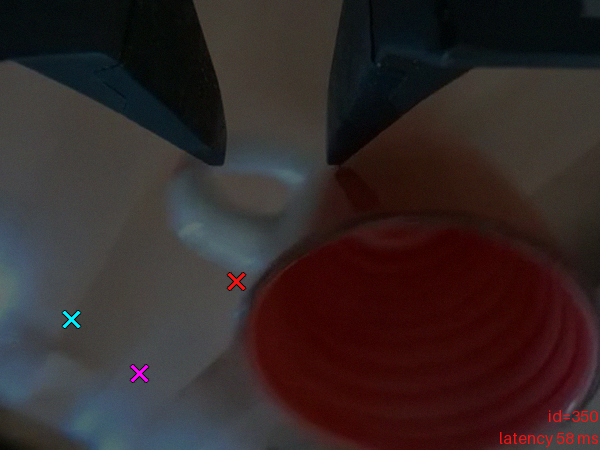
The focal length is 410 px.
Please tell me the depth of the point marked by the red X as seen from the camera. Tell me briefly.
Maybe 0.231 meters.
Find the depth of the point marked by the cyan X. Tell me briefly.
Roughly 0.275 meters from the viewpoint.
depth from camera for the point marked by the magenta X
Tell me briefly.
Close to 0.295 meters.
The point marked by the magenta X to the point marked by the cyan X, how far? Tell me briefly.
Around 0.060 meters, point to point.
